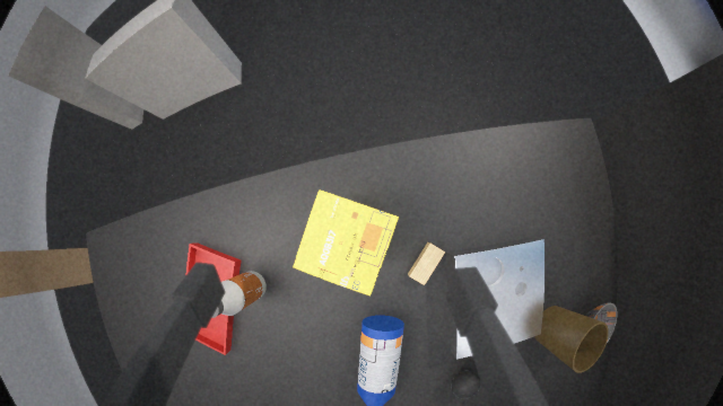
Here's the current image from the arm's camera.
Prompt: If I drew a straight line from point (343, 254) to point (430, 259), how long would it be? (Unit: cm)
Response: 21 centimeters

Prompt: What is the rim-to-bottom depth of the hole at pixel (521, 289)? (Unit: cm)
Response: 1 centimeter

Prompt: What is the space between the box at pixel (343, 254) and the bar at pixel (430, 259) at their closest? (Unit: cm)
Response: 6 centimeters

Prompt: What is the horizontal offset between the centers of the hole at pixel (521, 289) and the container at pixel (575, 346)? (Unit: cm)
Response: 17 centimeters

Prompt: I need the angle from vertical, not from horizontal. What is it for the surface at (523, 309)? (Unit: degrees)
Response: 90°

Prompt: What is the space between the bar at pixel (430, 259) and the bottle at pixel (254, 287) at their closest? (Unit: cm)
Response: 25 centimeters

